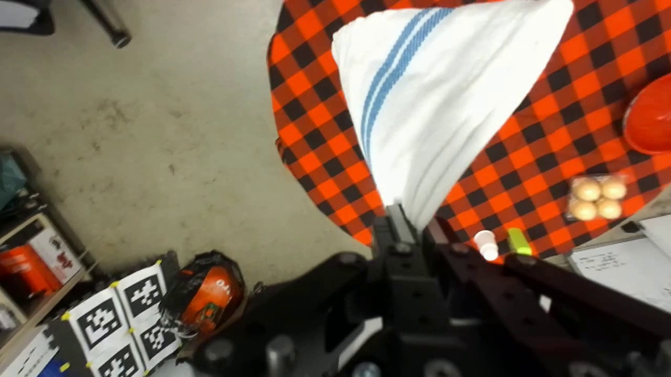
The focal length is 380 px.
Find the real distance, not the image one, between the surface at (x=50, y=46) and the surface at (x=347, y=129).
roughly 4.8 feet
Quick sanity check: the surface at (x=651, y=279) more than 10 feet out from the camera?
No.
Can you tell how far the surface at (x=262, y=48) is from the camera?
Roughly 4.9 feet from the viewpoint.
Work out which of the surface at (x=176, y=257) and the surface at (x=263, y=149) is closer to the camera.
The surface at (x=263, y=149) is closest.
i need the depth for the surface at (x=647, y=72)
Its depth is about 2.4 feet.
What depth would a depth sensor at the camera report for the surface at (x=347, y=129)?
2.8 feet or so.
